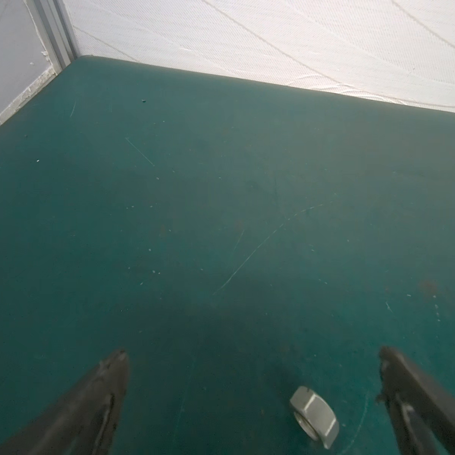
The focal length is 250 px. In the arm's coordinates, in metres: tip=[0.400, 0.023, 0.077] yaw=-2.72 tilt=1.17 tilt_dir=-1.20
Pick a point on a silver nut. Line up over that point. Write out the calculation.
Silver nut: at (313, 415)
Spot straight below the gripper: (239, 397)
Offset right in the picture: about 0.035 m
Offset up in the picture: about -0.009 m
Picture right, in the arm's axes = (cos(yaw), sin(yaw)) = (cos(-2.72), sin(-2.72)) = (-0.912, -0.409)
Picture up, in the arm's axes = (-sin(yaw), cos(yaw)) = (0.409, -0.912)
Move = offset right * picture right + offset up * picture up = 0.035 * (-0.912, -0.409) + (-0.009) * (0.409, -0.912) = (-0.036, -0.006) m
New position = tip + move = (0.400, 0.023) + (-0.036, -0.006) = (0.364, 0.017) m
Distance to move = sqrt((-0.036)^2 + (-0.006)^2) = 0.036 m
Already lined up (within 0.02 m)? 0.036 >= 0.02, so no
